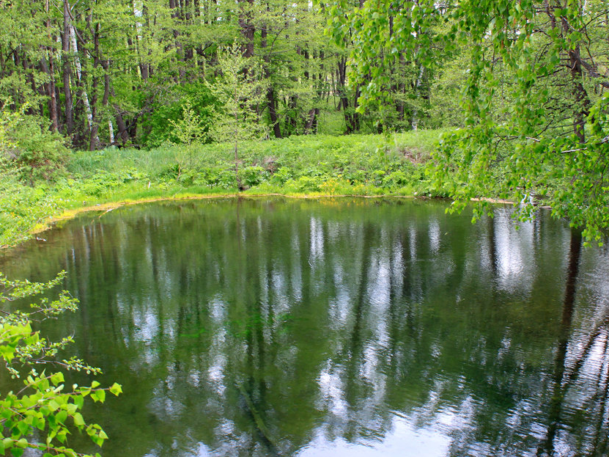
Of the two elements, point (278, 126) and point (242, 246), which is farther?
point (278, 126)

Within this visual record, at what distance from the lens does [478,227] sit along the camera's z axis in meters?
17.4

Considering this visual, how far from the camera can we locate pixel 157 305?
36.5ft

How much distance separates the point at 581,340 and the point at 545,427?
278cm

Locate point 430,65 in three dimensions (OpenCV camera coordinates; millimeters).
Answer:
(908, -1171, 3928)

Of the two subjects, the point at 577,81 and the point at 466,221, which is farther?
the point at 466,221

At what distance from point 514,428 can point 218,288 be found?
7.24m

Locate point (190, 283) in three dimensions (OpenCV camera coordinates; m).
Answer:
(-2.53, 1.23, 12.56)

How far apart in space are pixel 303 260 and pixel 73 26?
21.2m

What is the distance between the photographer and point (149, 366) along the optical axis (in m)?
8.45

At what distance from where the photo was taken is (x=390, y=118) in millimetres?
32285

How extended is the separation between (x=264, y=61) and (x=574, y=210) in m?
29.0

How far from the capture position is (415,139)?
87.9 ft

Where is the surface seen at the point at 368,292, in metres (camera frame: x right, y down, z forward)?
(1.38, 1.36, 11.71)

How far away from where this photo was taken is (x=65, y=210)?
21.1 m

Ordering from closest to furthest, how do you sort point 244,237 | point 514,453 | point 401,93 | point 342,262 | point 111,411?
point 514,453 < point 111,411 < point 342,262 < point 244,237 < point 401,93

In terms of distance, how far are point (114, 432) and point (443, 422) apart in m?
3.98

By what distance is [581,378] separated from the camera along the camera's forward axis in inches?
294

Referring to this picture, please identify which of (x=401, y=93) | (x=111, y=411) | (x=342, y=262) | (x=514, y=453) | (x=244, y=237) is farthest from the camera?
(x=401, y=93)

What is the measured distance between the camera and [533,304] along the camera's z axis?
10.4 metres

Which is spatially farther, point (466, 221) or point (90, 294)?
point (466, 221)

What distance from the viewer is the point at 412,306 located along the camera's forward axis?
422 inches

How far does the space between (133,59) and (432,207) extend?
19.6 m
